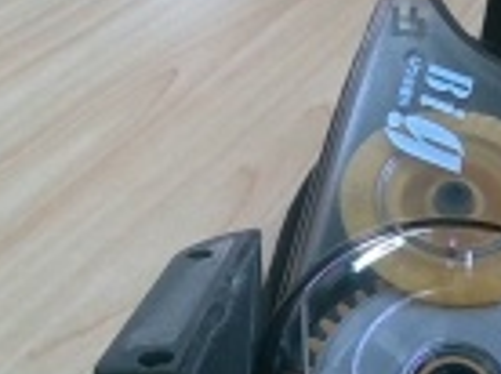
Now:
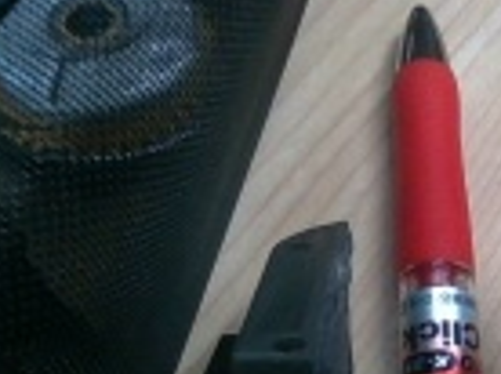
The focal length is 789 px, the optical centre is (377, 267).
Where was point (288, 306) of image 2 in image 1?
on the gripper
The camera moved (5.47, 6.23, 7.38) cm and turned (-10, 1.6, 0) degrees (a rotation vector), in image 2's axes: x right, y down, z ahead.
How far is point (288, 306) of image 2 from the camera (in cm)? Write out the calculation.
In image 1: it moves with the camera, so can't triangulate
Depth ≈ 8.0 cm
